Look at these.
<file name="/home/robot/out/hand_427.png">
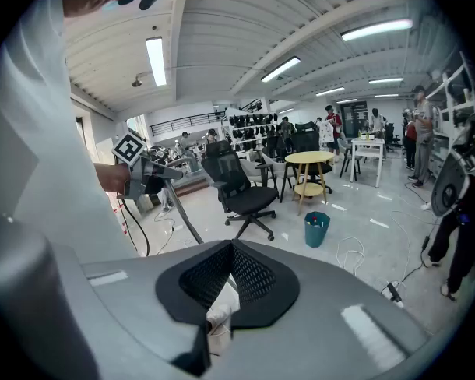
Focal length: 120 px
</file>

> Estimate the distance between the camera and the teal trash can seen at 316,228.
It's 3 ft away.
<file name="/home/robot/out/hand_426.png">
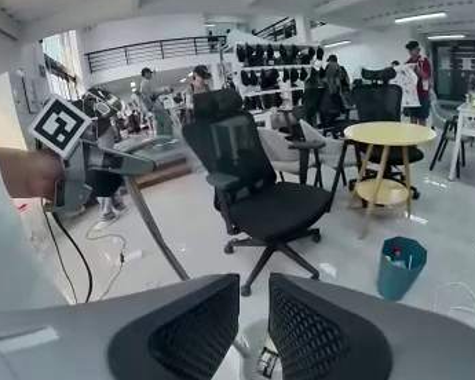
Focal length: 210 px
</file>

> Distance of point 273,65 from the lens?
It's about 10 ft away.
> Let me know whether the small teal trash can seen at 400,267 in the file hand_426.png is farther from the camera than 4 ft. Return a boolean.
false
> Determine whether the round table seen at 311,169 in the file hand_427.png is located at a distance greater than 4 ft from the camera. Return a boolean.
true
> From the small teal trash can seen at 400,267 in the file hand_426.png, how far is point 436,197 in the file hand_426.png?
Close to 4 ft.
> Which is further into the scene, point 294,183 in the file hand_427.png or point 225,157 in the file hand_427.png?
That's point 294,183 in the file hand_427.png.
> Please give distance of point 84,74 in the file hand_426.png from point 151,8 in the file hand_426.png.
About 17 ft.
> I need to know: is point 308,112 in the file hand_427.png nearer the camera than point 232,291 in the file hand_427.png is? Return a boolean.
false
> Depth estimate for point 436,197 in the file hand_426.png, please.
It's about 5 ft away.
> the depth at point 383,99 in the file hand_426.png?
Roughly 5 ft.
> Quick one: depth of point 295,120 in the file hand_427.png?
17 ft or so.
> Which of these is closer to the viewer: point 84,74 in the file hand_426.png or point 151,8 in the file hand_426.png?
Should be point 151,8 in the file hand_426.png.
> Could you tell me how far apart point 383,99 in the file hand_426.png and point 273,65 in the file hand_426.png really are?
~7 ft
